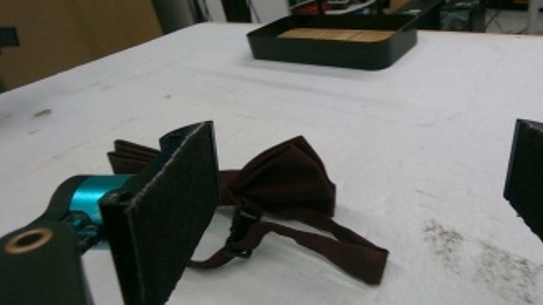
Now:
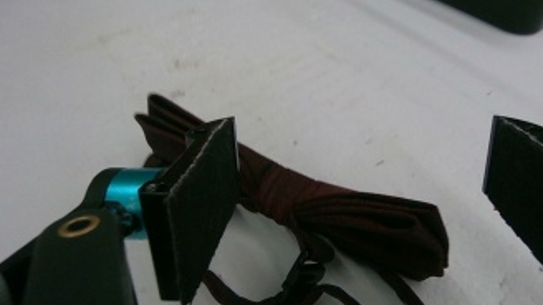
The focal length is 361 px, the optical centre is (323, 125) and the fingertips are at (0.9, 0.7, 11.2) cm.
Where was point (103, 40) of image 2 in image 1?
[57, 157]
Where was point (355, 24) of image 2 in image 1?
[262, 94]
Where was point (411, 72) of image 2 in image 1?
[308, 110]
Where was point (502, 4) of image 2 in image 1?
[360, 52]
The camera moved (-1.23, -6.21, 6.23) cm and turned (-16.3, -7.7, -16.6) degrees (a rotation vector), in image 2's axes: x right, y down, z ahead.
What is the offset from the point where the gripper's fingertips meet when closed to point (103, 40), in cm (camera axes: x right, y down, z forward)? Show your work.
Same point in image 1: (57, 157)
Lens distortion: small
Corrected for the turn = (57, 157) rotated by (16.3, 7.7, 16.6) degrees = (132, -12)
Parallax in y = -12 - 40 = -52 px
Pixels from centre = -12 - 125 = -137 px
Depth = (focal length × move down - pixels from centre × move ahead) / parallax = (361 × (-6.21) - (-137) × 6.23) / (-52) = (-2241.81 - (-853.51)) / (-52) = -1388.3 / (-52) = 26.7 cm
Right of the camera ≈ -16.5 cm
Down from the camera ≈ -6.3 cm
From the fingertips = (right, down, depth) - fingertips = (-16.5, -6.3, 26.7) - (0.9, 0.7, 11.2) = (-17.4, -7.0, 15.5) cm
Would closing now pinch that exact spot? no
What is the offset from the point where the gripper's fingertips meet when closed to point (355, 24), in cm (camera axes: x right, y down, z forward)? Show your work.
Same point in image 1: (262, 94)
Lens distortion: small
Corrected for the turn = (262, 94) rotated by (16.3, 7.7, 16.6) degrees = (336, -23)
Parallax in y = -23 - 24 = -47 px
Pixels from centre = -23 - 125 = -148 px
Depth = (focal length × move down - pixels from centre × move ahead) / parallax = (361 × (-6.21) - (-148) × 6.23) / (-47) = (-2241.81 - (-922.04)) / (-47) = -1319.77 / (-47) = 28.1 cm
Right of the camera = (x - centre x) × depth / focal length = (355 - 323) × 28.1 / 361 = 2.5 cm
Down from the camera = (y - centre y) × depth / focal length = (24 - 125) × 28.1 / 361 = -7.9 cm
From the fingertips = (right, down, depth) - fingertips = (2.5, -7.9, 28.1) - (0.9, 0.7, 11.2) = (1.6, -8.6, 16.9) cm
Would closing now pinch that exact spot? no
